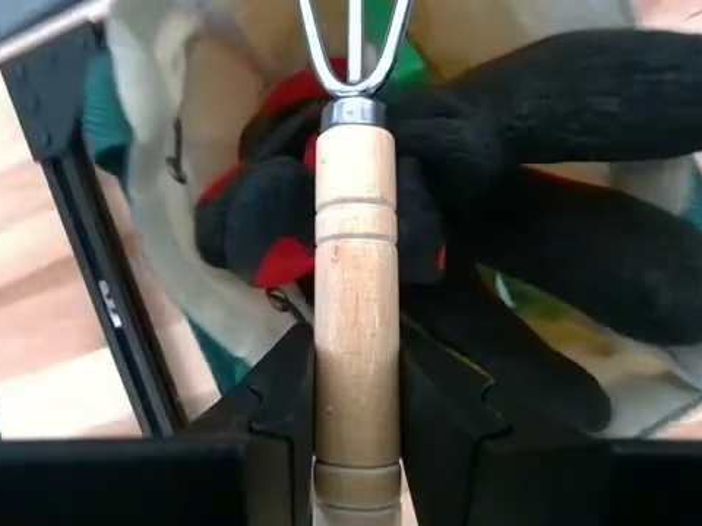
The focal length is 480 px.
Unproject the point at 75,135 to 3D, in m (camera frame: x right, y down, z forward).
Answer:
(-0.158, -0.073, 0.257)

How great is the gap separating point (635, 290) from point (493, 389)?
0.06 metres

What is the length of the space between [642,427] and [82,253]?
0.904ft

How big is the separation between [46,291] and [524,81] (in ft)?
0.96

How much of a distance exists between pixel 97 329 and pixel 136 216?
187 millimetres

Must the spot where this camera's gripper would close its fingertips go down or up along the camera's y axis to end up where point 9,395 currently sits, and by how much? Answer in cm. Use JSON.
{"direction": "down", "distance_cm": 6.8}

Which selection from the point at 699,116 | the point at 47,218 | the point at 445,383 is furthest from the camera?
the point at 47,218

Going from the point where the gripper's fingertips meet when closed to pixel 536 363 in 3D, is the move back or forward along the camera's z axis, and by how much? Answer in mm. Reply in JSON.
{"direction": "forward", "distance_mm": 24}

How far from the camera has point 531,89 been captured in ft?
0.37

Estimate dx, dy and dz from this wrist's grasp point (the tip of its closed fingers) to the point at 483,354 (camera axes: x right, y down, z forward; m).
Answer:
(0.036, 0.005, 0.024)

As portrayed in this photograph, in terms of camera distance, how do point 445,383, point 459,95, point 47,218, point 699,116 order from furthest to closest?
point 47,218, point 459,95, point 699,116, point 445,383

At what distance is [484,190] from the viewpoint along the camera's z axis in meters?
0.12

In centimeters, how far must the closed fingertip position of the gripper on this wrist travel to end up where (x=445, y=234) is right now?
4.7

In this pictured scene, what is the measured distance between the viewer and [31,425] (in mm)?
292

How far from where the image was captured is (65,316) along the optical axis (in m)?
0.28

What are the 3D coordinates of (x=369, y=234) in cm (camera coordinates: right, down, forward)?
(0.3, -0.6, 9.4)

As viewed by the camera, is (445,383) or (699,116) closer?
(445,383)

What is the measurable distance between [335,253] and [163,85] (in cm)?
9.0

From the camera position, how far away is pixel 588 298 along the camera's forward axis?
0.390ft

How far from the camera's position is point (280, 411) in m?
0.07

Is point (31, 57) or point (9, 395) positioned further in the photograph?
point (9, 395)

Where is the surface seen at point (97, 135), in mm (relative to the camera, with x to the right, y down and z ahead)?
(-69, -35, 124)

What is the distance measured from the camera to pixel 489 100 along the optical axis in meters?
0.12

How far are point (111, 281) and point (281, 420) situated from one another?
24.3cm

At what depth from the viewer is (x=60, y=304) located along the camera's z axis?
283 mm

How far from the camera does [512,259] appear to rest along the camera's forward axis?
0.425ft

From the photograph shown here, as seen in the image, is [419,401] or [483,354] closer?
[419,401]
